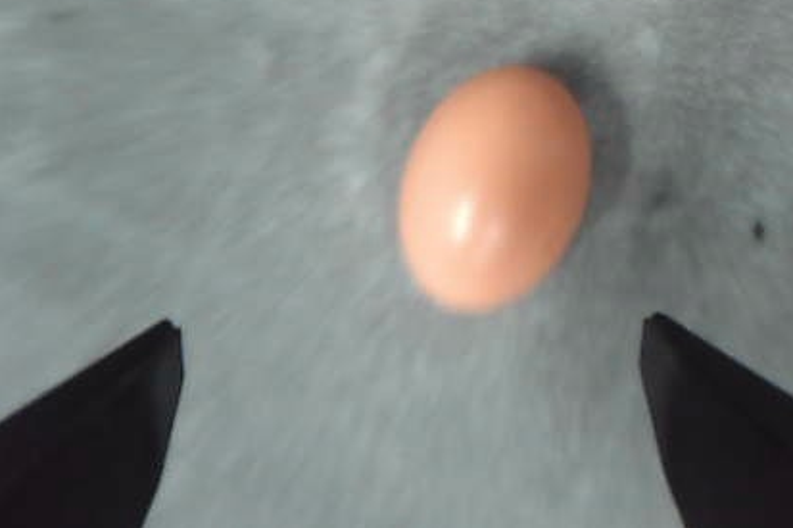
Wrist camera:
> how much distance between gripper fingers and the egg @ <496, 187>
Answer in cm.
approx 7.4 centimetres
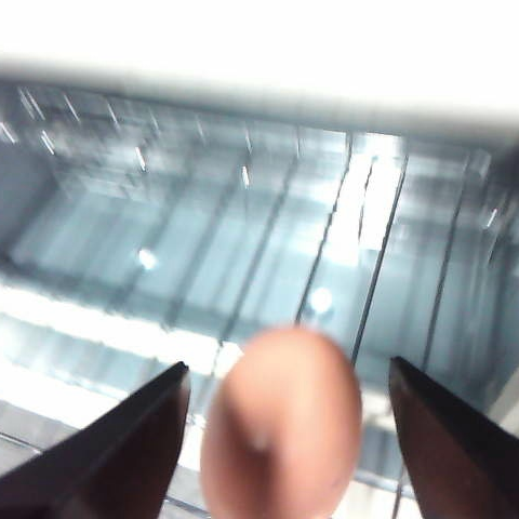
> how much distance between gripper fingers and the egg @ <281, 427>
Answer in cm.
approx 1.4 centimetres
